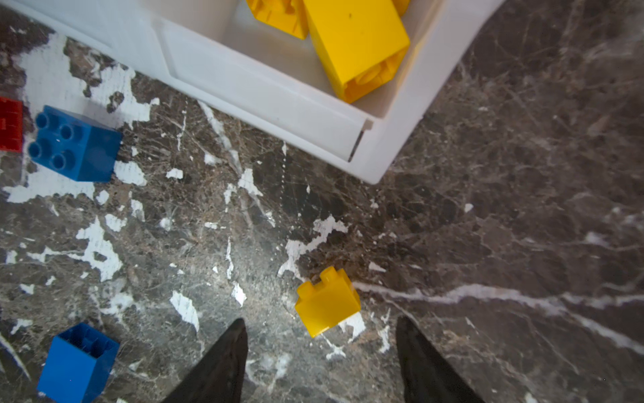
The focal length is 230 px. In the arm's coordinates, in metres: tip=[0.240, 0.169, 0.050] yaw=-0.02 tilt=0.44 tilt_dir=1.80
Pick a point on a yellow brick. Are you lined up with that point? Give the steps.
Yellow brick: at (327, 303)
Spot straight below the gripper: (323, 299)
Gap right in the image ≈ 0.002 m
Gap up in the image ≈ -0.001 m
Image right, in the arm's axes = (cos(yaw), sin(yaw)) = (cos(-0.02), sin(-0.02)) = (1.000, -0.020)
Image up, in the arm's axes = (-sin(yaw), cos(yaw)) = (0.020, 1.000)
Move = gap right × image right + gap up × image up = 0.002 × (1.000, -0.020) + (-0.001) × (0.020, 1.000) = (0.002, -0.001) m
Goal = tip + move = (0.240, 0.169) + (0.002, -0.001) = (0.242, 0.168) m
Distance to move = √(0.002² + (-0.001)²) = 0.002 m
Lined up (within 0.02 m)? 0.002 < 0.02, so yes
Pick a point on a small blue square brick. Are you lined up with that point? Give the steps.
Small blue square brick: at (74, 147)
Spot straight below the gripper: (323, 299)
Gap right in the image ≈ -0.141 m
Gap up in the image ≈ 0.078 m
Image right, in the arm's axes = (cos(yaw), sin(yaw)) = (cos(-0.02), sin(-0.02)) = (1.000, -0.020)
Image up, in the arm's axes = (-sin(yaw), cos(yaw)) = (0.020, 1.000)
Move = gap right × image right + gap up × image up = -0.141 × (1.000, -0.020) + 0.078 × (0.020, 1.000) = (-0.139, 0.081) m
Goal = tip + move = (0.240, 0.169) + (-0.139, 0.081) = (0.101, 0.250) m
Distance to move = √((-0.139)² + 0.081²) = 0.161 m
Lined up (within 0.02 m)? 0.161 ≥ 0.02, so no
